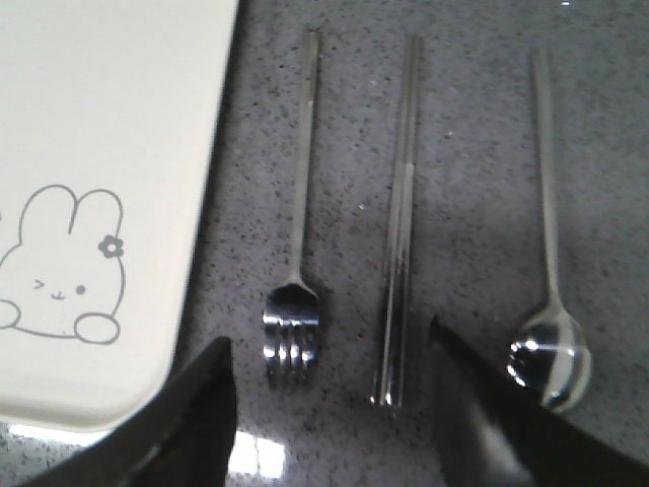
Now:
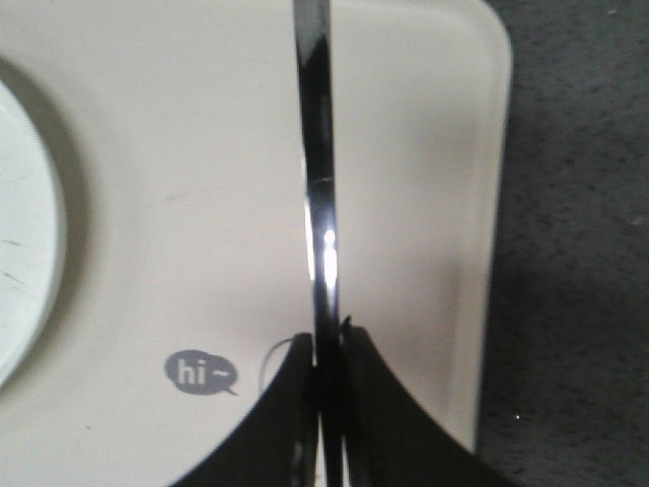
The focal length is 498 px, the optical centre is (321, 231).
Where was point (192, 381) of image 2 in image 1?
out of view
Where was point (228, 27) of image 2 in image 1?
out of view
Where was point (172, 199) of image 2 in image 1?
out of view
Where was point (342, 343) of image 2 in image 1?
on the gripper
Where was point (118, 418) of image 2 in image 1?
out of view
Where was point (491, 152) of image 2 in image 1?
[228, 33]
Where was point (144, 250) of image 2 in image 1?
out of view
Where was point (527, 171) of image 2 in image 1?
[263, 55]
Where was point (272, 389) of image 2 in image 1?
on the gripper
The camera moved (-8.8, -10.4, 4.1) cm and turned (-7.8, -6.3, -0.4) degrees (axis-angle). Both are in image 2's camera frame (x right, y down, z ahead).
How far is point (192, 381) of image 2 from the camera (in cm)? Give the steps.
Match in image 1: out of view, so can't triangulate
Depth by eye ≈ 21.4 cm
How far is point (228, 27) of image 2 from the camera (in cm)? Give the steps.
Match in image 1: out of view, so can't triangulate
Depth by eye ≈ 22.7 cm
